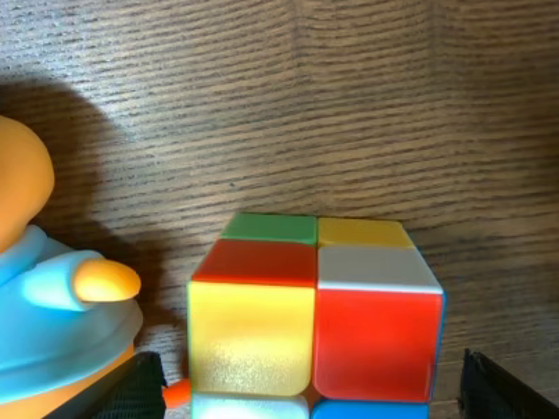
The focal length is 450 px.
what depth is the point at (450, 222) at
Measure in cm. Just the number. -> 13.1
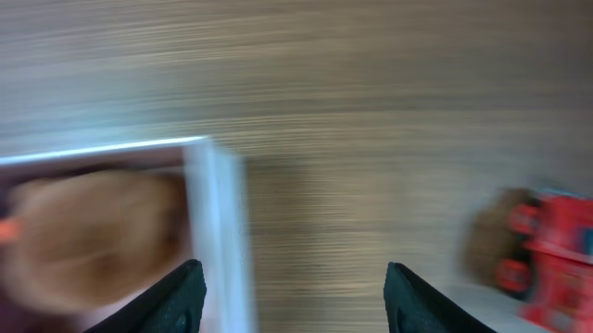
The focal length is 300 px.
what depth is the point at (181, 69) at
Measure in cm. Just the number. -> 27.1
